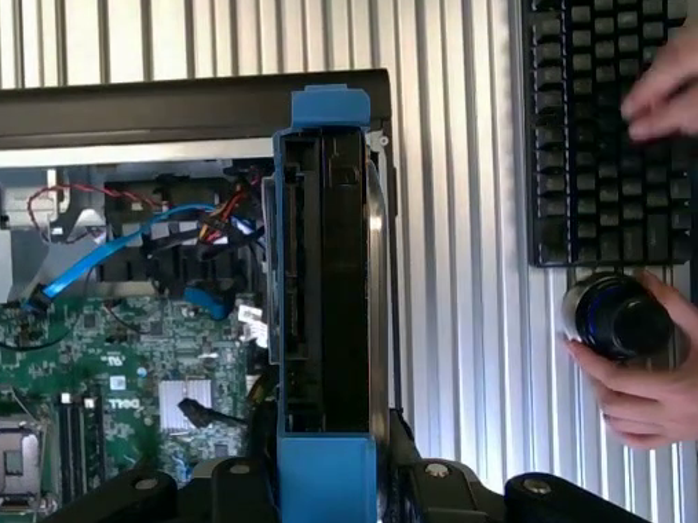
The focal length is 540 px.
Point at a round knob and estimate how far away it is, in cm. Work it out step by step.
Position in the image: (620, 314)
Opposite edges: (595, 352), (639, 284)
Size in the image = sqrt((639 - 595)**2 + (352 - 284)**2) = 81 px
Physical size ~ 6.5 cm
Depth = focal length * physical size / size in the image = 540 * 6.5 / 81 = 43.3 cm
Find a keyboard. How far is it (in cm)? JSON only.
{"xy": [599, 63], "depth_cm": 43.6}
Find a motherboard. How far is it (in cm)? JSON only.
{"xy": [117, 394], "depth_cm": 46.9}
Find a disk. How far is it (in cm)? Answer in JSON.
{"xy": [324, 284], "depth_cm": 11.9}
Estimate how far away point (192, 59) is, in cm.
48.7
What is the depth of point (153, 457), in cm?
46.7
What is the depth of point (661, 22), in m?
0.434
